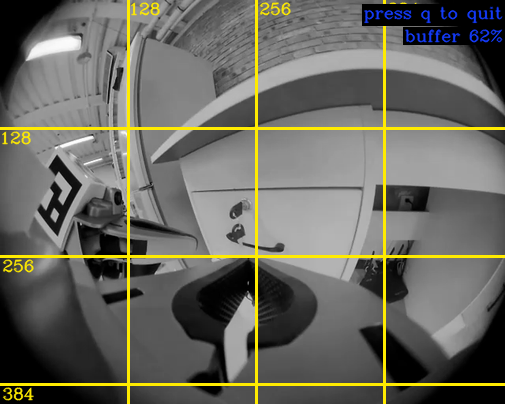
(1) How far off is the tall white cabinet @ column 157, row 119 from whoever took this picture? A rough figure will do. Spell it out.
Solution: thirty-eight centimetres
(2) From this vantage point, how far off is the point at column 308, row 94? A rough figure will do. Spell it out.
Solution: seven centimetres
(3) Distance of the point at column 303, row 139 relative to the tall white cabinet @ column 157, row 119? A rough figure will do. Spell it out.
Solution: sixty centimetres
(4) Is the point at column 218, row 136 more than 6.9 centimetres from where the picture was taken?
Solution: yes
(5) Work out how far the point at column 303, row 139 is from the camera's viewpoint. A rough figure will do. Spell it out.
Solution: eleven centimetres
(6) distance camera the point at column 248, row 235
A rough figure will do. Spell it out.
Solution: twenty centimetres
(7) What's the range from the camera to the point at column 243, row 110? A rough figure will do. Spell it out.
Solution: nine centimetres
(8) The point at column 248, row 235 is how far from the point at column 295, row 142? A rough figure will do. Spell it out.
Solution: sixteen centimetres
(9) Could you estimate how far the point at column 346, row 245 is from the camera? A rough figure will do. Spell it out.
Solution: twelve centimetres
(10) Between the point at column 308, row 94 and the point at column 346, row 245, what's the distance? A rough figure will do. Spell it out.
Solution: sixteen centimetres
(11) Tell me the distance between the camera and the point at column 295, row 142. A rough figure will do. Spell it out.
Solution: eleven centimetres
